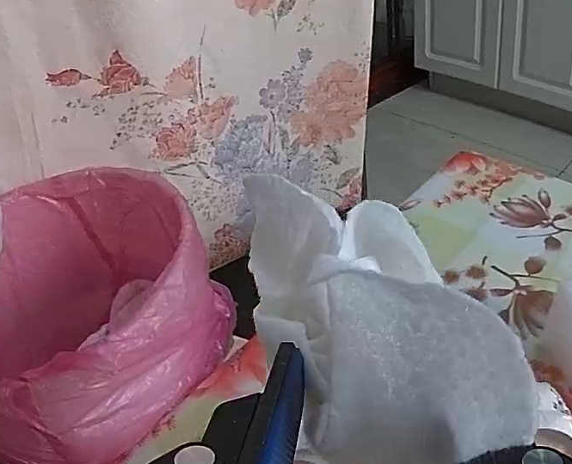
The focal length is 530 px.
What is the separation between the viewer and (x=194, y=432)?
306 millimetres

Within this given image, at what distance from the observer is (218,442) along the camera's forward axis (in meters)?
0.09

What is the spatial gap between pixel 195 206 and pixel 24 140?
8.28 inches

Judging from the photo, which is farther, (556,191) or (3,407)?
(556,191)

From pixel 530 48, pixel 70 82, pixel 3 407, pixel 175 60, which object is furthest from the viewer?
pixel 530 48

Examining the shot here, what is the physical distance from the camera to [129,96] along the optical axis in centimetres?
49.0

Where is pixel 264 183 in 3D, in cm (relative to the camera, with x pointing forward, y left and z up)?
(16.1, 0.7, 1.5)

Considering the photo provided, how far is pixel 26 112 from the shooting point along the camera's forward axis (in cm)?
43.7

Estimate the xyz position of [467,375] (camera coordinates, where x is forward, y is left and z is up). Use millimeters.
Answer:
(91, -33, -26)

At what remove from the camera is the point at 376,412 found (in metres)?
0.10

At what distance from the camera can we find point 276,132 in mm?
647

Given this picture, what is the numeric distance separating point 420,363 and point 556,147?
5.830 ft

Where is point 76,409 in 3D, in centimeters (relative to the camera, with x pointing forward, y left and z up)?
(24.8, 11.0, -9.0)

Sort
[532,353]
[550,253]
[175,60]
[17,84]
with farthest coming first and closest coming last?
[175,60] → [17,84] → [550,253] → [532,353]

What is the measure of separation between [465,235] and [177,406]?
25.3 centimetres

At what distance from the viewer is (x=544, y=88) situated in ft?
5.32

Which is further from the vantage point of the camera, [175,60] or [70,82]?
[175,60]

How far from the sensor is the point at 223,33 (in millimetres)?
537

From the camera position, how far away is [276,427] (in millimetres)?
90

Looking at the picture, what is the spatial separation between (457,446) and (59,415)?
22.3 centimetres

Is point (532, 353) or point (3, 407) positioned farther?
point (532, 353)

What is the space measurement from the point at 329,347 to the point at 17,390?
0.21m

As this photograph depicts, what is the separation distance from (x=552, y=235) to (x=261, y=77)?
368 millimetres
